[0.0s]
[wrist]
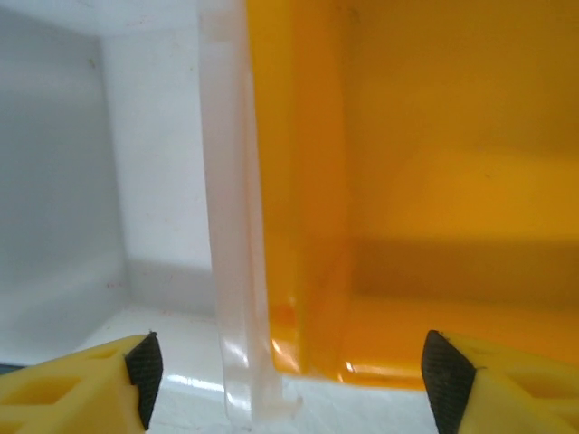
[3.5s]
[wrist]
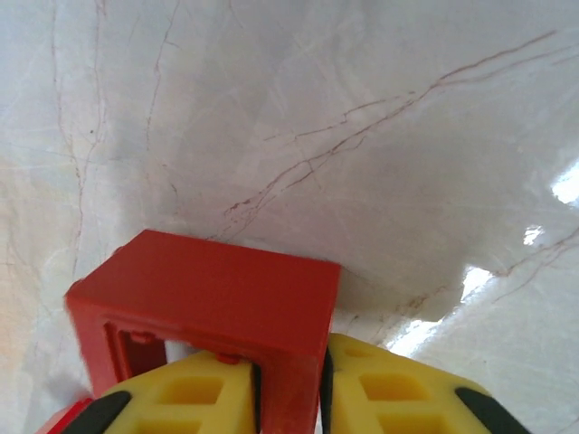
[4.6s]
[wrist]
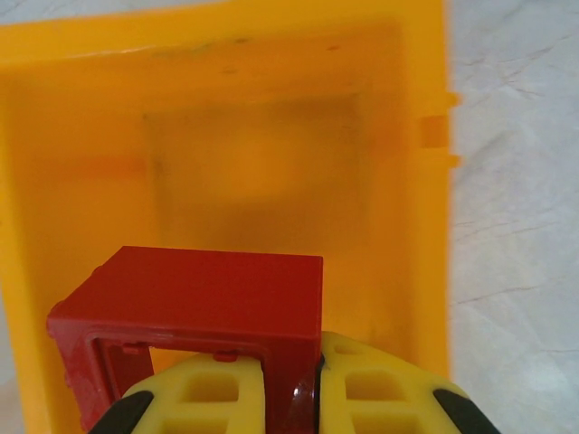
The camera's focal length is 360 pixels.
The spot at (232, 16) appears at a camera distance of 8.1 cm.
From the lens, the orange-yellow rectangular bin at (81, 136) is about 12.3 cm away.
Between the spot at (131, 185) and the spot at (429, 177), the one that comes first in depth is the spot at (429, 177).
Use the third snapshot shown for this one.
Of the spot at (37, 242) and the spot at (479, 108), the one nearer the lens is the spot at (37, 242).
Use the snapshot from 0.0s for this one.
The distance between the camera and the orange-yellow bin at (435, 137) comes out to 13.9 cm.
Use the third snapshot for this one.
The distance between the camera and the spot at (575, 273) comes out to 15.8 cm.
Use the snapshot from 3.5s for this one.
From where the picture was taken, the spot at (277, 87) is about 7.8 cm away.
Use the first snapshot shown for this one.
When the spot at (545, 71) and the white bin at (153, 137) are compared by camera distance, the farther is the white bin at (153, 137).
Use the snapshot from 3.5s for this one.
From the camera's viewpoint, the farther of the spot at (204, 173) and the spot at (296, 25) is the spot at (204, 173).
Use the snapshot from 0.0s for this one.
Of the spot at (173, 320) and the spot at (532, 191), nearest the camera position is the spot at (532, 191).
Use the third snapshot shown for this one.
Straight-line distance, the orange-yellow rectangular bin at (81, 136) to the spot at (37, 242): 3.9 cm.
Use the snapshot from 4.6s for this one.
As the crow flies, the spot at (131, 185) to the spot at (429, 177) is 12.2 cm.
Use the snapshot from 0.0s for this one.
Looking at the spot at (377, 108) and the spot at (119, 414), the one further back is the spot at (377, 108).
